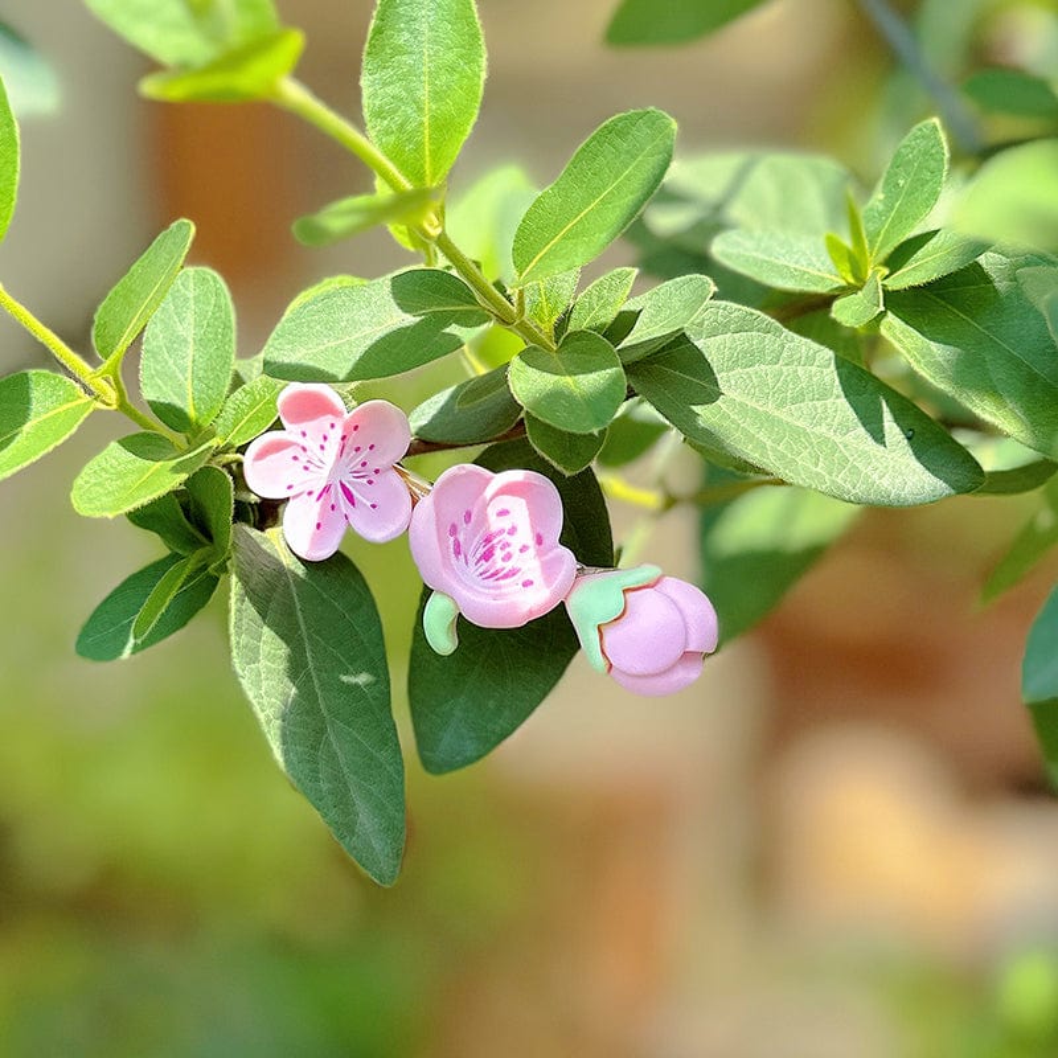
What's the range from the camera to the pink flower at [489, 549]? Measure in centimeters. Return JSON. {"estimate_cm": 28.5}
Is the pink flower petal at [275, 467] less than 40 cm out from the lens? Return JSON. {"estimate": true}
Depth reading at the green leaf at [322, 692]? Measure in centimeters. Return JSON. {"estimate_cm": 29.7}
